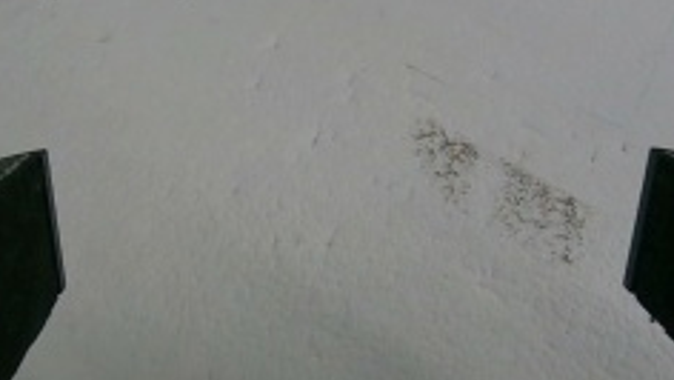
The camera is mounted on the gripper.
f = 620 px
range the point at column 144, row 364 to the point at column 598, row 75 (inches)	6
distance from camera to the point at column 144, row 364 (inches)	5
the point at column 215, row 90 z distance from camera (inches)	7
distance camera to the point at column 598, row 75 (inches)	8
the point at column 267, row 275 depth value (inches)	6
